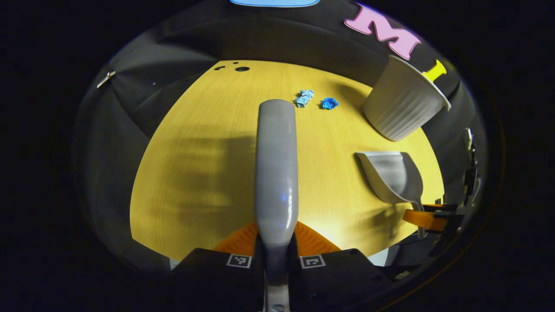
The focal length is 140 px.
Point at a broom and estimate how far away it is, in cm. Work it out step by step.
Location: (276, 169)
Edges: (254, 205), (298, 205)
Size in the image = 298 - 254 = 44 px
True size ~ 3.3 cm
Depth = focal length * true size / size in the image = 140 * 3.3 / 44 = 10.5 cm
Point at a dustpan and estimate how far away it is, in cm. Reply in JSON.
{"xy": [392, 175], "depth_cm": 25.3}
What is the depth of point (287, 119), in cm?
12.0
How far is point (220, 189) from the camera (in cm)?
20.1
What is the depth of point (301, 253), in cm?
7.4
